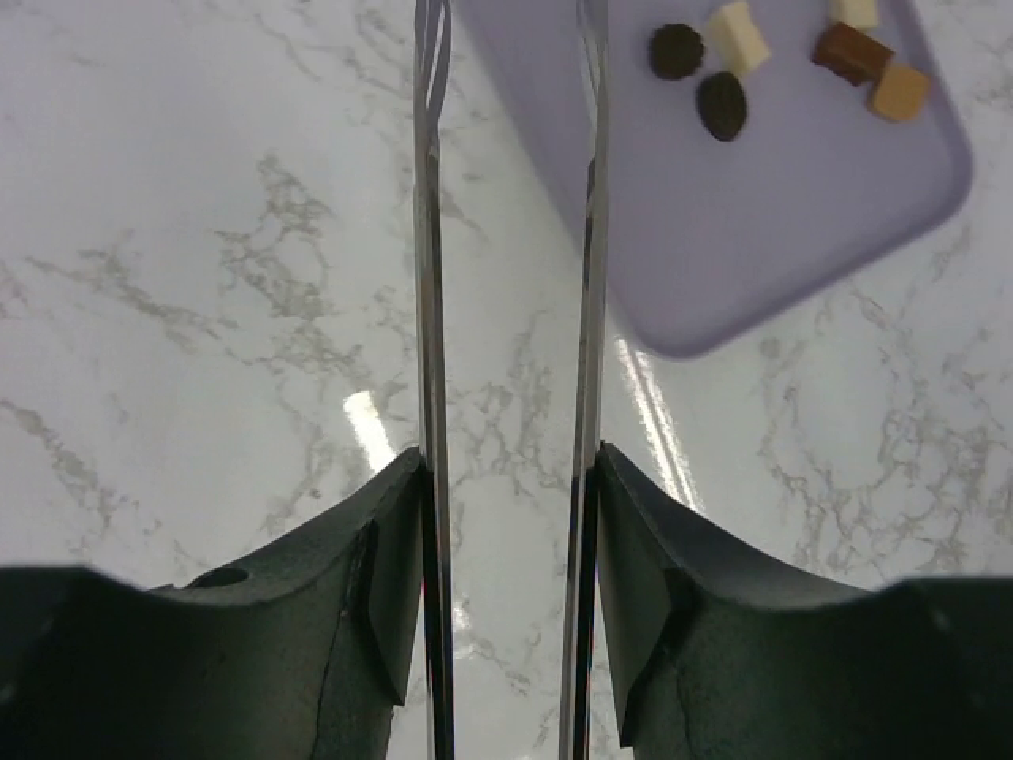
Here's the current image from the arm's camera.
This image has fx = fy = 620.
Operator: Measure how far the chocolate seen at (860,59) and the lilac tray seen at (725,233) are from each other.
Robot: 11.2 cm
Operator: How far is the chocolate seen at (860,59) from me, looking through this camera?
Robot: 33.0 cm
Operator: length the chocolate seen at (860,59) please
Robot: 3.9 cm
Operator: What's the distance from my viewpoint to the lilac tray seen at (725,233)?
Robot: 35.6 cm
